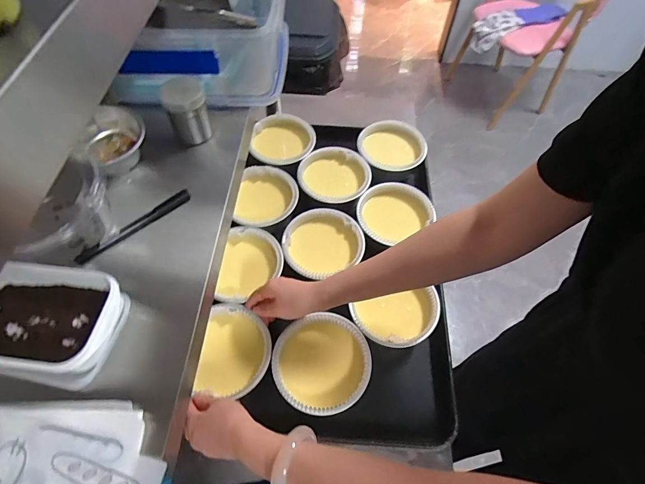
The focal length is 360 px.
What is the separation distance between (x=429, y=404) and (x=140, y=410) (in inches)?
15.29

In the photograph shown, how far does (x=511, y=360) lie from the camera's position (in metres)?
0.543

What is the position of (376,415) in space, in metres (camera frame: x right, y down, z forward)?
(0.077, 0.246, 0.510)

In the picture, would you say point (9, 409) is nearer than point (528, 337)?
Yes

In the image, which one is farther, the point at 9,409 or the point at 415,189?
the point at 415,189

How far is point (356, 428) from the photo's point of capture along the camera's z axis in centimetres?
49.9

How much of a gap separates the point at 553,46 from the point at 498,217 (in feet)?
5.227

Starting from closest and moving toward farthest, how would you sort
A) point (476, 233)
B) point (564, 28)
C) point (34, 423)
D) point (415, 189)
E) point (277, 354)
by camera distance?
point (34, 423) < point (476, 233) < point (277, 354) < point (415, 189) < point (564, 28)

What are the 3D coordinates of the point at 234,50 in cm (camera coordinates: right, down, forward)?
(-12.0, -26.2, 49.3)

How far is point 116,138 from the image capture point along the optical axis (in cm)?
46.4

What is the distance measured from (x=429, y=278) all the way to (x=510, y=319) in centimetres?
105.3

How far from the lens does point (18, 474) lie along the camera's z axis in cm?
28.3

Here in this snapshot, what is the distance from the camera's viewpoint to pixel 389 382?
1.733 ft

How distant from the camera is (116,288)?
33.6 centimetres

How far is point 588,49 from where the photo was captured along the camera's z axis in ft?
6.275

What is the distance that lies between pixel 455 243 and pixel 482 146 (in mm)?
1630

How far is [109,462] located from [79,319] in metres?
0.133

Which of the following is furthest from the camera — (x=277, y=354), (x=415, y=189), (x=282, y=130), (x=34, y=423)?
(x=282, y=130)

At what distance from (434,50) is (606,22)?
0.840m

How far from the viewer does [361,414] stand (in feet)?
1.662

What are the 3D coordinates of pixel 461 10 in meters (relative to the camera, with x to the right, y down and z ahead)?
(0.701, -1.167, 1.815)

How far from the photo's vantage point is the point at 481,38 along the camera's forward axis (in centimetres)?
160.6

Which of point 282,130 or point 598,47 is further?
point 598,47
